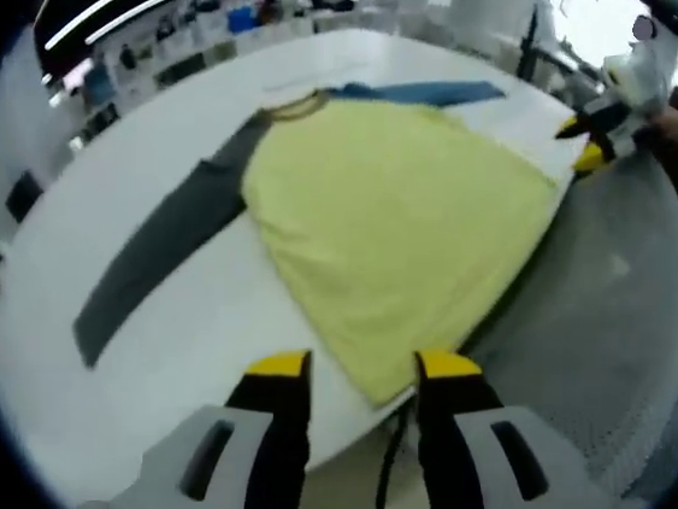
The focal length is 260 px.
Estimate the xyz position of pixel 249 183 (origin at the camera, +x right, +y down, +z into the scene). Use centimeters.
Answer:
(-11.0, -8.5, 29.2)

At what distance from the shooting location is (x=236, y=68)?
657 millimetres

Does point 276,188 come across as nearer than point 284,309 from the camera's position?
No

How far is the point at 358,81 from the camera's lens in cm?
47.3

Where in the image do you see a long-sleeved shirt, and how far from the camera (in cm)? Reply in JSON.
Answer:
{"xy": [399, 227], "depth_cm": 24.5}

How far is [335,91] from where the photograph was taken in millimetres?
424

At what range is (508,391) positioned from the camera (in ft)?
0.531

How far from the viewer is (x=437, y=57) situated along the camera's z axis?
2.014ft

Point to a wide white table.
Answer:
(134, 360)

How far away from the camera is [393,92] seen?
1.391 feet

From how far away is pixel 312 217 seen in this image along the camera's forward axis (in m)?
0.258

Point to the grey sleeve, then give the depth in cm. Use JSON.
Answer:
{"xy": [171, 244], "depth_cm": 25.9}

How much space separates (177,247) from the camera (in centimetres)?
25.5

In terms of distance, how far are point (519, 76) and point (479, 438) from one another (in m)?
1.204

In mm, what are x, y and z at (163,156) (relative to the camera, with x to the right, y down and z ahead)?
(-341, -180, 378)

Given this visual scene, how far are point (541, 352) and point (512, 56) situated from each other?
2.494 metres

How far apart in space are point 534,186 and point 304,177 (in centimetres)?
31.2

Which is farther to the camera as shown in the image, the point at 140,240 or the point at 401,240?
the point at 140,240

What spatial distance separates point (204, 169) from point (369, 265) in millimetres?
286

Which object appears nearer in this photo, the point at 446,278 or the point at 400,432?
the point at 400,432
